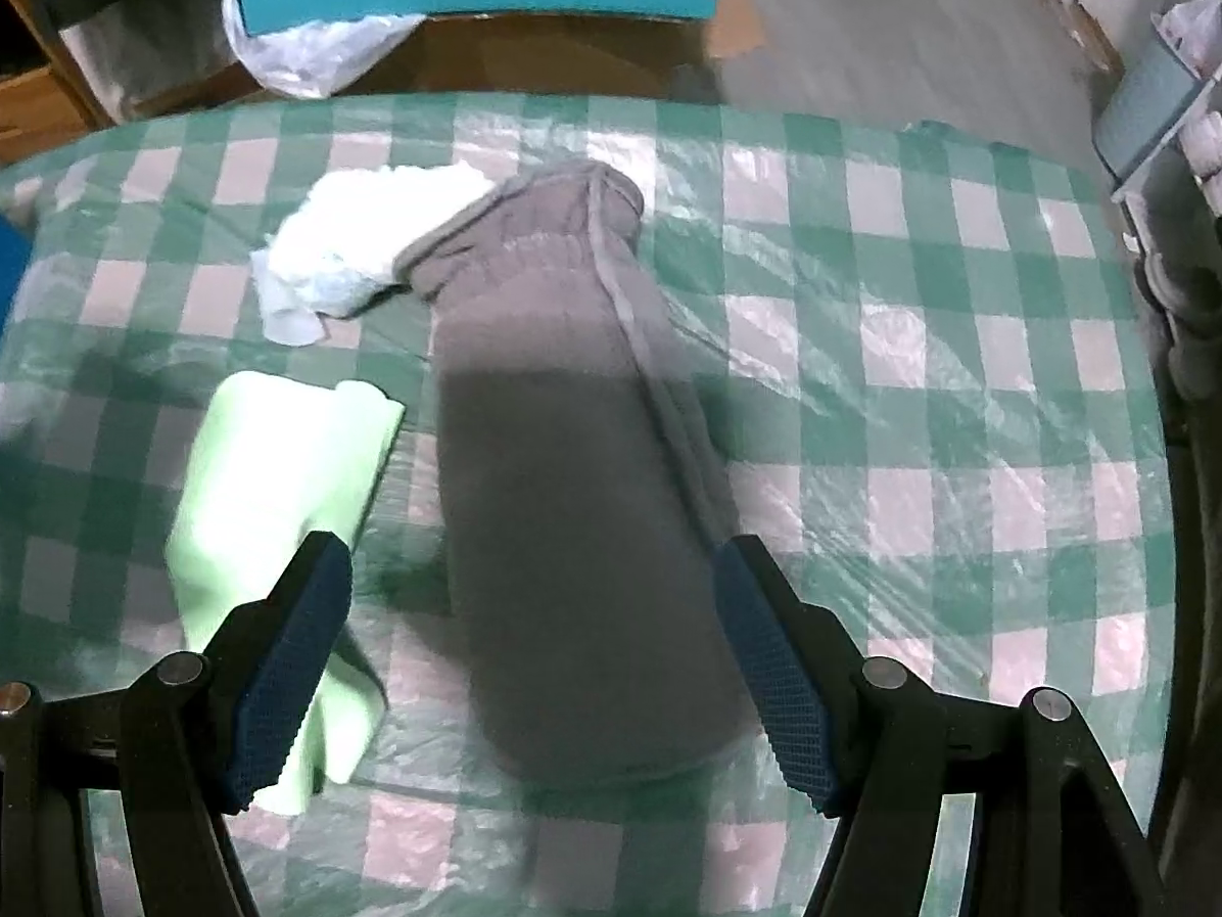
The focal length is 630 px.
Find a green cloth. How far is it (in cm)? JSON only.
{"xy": [284, 464], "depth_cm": 23.5}
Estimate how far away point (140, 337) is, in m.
0.250
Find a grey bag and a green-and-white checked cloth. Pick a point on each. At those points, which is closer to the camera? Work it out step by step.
Grey bag: at (585, 497), depth ≈ 18.3 cm
Green-and-white checked cloth: at (903, 312), depth ≈ 23.8 cm
Comparison: 18.3 < 23.8
Closer: grey bag
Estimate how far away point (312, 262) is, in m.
0.224
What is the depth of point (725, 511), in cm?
20.6
